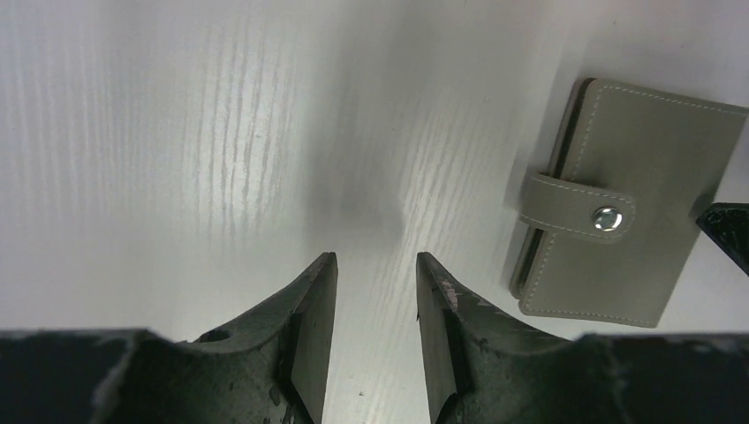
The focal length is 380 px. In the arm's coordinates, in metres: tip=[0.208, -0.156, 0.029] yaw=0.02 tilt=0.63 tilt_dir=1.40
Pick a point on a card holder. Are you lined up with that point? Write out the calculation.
Card holder: pixel (632, 203)
Spot straight below the gripper: (369, 242)
Offset right in the image ≈ 0.094 m
Offset up in the image ≈ 0.023 m
Image right, in the arm's axes = (cos(yaw), sin(yaw)) = (cos(0.02), sin(0.02)) = (1.000, 0.020)
Image up, in the arm's axes = (-sin(yaw), cos(yaw)) = (-0.020, 1.000)
Move = offset right * image right + offset up * image up = 0.094 * (1.000, 0.020) + 0.023 * (-0.020, 1.000) = (0.094, 0.025) m
Target = tip + move = (0.208, -0.156) + (0.094, 0.025) = (0.302, -0.131) m
Length of the move = sqrt(0.094^2 + 0.025^2) = 0.097 m
Lined up (within 0.02 m)? 0.097 >= 0.02, so no
